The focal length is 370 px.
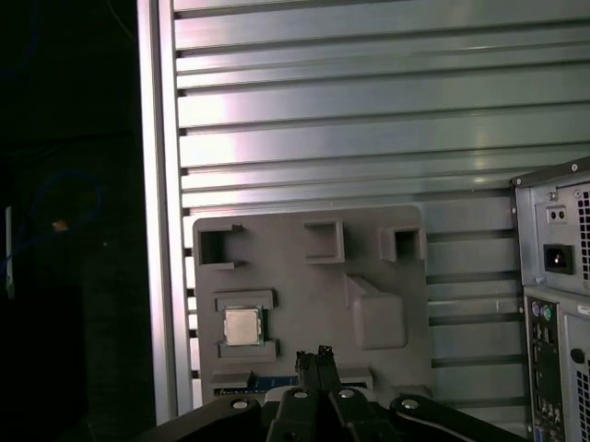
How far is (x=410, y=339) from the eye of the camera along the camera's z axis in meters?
0.34

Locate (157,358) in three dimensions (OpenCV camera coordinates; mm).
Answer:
(-136, 132, 358)

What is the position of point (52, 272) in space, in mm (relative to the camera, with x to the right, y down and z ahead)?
(-833, 160, 1236)

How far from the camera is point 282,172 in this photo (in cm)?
35.8

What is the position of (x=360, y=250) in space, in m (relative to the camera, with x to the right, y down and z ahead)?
(0.062, 0.024, 0.346)

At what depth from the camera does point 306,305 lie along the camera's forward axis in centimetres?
34.6

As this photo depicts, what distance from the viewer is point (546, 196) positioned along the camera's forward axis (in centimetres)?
31.7

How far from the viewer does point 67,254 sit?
4.059 ft

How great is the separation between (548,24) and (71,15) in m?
1.49

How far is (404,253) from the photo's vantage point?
0.34 m

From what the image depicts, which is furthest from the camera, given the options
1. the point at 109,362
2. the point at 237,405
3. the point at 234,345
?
the point at 109,362

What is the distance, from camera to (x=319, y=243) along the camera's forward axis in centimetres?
34.6

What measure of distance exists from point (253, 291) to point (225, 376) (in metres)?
0.08

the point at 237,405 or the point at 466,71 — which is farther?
the point at 466,71

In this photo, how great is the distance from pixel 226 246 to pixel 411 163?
0.20m

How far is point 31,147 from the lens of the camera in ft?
4.02

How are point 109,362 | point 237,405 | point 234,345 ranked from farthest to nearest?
point 109,362 > point 234,345 > point 237,405

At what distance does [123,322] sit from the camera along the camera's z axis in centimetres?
121.9

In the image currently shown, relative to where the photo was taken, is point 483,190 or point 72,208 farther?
point 72,208

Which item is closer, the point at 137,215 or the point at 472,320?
the point at 472,320

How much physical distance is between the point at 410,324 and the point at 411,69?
0.810 feet

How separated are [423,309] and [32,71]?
5.029 feet

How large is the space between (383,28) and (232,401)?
1.206 feet
